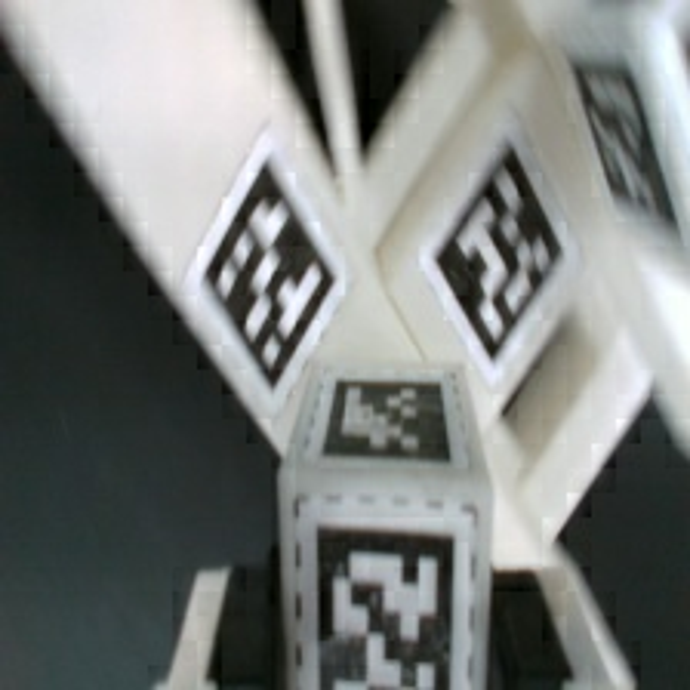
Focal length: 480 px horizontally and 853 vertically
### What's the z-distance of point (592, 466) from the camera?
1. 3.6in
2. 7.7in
2. 7.7in

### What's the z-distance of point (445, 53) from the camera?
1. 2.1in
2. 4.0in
2. 4.0in

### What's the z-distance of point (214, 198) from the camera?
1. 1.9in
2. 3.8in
2. 3.8in

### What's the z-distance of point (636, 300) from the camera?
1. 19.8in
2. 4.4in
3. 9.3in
2. 4.4in

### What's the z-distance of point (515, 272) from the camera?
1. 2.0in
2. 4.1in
2. 4.1in

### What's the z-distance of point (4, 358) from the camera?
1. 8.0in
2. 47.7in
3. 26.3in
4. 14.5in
1. 8.0in

